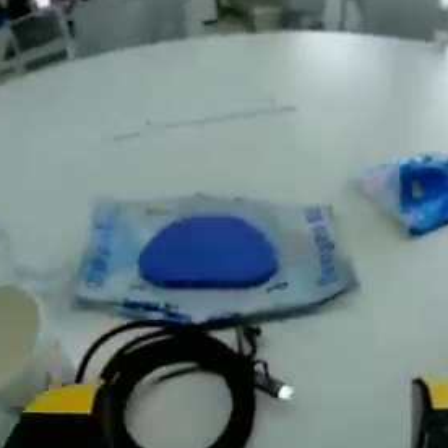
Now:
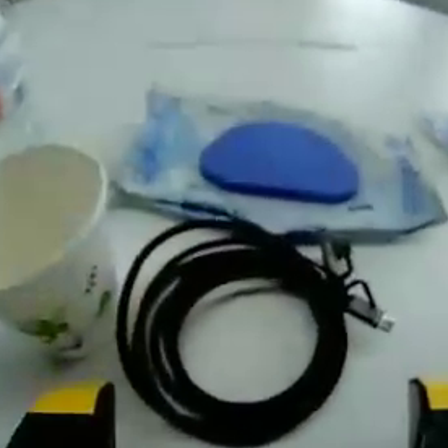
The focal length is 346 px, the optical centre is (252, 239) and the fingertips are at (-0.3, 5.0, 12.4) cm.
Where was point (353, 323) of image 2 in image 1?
[259, 393]
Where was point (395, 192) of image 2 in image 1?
[310, 266]
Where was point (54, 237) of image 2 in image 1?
[17, 355]
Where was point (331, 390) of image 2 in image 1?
[243, 447]
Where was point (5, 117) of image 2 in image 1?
out of view
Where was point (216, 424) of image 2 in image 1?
out of view
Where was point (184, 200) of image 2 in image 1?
[125, 300]
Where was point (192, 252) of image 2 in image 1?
[130, 346]
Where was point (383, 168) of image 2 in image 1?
[301, 243]
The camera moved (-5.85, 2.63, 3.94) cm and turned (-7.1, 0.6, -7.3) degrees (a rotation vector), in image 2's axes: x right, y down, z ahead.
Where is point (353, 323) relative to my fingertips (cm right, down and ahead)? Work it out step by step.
Match in image 1: (259, 393)
Lens distortion: noticeable, but triangulation still works here
With the camera's turn undone = (259, 393) rotated by (7.1, -0.6, 7.3) degrees = (239, 344)
Disparity in x = 239 - 353 = -114 px
Pixels from centre = 239 - 252 = -13 px
Depth = (focal length × move right - pixels from centre × move ahead) / disparity = (346 × (-5.85) - (-13) × 3.94) / (-114) = (-2024.1 - (-51.22)) / (-114) = -1972.88 / (-114) = 17.3 cm
Right of the camera ≈ 5.3 cm
Down from the camera ≈ 4.4 cm
From the fingertips = (right, down, depth) - fingertips = (5.3, 4.4, 17.3) - (-0.3, 5.0, 12.4) = (5.6, -0.6, 4.9) cm
Between the fingers? no
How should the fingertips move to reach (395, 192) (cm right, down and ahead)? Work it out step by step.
Match in image 1: (310, 266)
Lens distortion: too large to triangulate
Depth by eye ≈ 22.9 cm
Right of the camera ≈ 10.1 cm
Down from the camera ≈ -3.3 cm
From the fingertips = (right, down, depth) - fingertips = (10.1, -3.3, 22.9) - (-0.3, 5.0, 12.4) = (10.4, -8.3, 10.5) cm
Between the fingers? no
